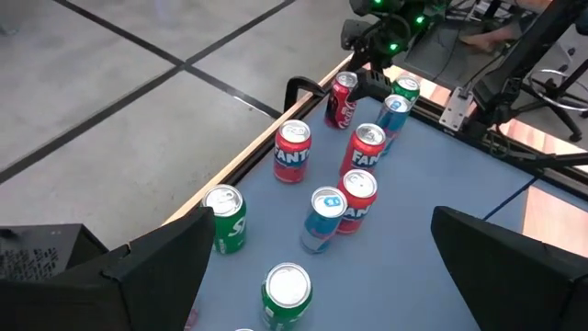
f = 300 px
I'm about to grab the blue can at pixel [329, 201]. How wide is it? 4.6 centimetres
Which lies at a shorter distance from the camera: the red Coca-Cola can at pixel [340, 111] or the blue can at pixel [329, 201]? the blue can
What's the length of the vector from the blue can at pixel [329, 201] to the red Coca-Cola can at pixel [340, 111]? 28.7 centimetres
